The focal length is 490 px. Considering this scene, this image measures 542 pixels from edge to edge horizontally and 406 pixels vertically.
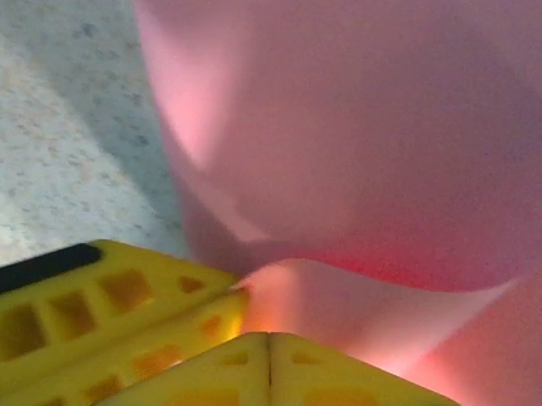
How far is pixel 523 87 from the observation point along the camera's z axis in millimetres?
78

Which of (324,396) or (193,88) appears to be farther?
(193,88)

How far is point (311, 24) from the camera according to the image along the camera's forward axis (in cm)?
9.8

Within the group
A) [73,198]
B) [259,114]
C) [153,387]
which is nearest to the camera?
[153,387]

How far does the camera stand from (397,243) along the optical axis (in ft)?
0.328

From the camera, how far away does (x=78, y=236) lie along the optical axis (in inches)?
7.12

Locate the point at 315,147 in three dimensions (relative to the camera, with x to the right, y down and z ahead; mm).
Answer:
(10, -12, 106)

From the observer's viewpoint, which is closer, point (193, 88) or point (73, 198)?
point (193, 88)

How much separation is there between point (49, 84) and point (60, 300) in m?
0.092

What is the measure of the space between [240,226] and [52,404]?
2.24 inches

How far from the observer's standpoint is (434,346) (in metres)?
0.100

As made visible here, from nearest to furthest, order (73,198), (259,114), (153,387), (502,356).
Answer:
(153,387) < (502,356) < (259,114) < (73,198)

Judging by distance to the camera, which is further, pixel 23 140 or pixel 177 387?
pixel 23 140

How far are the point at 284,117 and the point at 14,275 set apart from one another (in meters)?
0.068

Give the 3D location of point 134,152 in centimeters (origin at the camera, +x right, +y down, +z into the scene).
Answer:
(-4.1, -1.5, 14.6)

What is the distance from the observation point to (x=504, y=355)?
9.2 centimetres

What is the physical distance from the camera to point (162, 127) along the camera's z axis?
135 mm

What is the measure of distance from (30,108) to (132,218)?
0.065 m

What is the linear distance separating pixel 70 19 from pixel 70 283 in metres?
0.088

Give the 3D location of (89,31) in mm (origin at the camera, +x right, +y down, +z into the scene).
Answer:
(-55, -52, 145)

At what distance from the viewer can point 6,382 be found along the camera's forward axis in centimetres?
9.4

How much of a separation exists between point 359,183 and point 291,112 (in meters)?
0.022

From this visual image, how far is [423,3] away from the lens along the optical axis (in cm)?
8.3
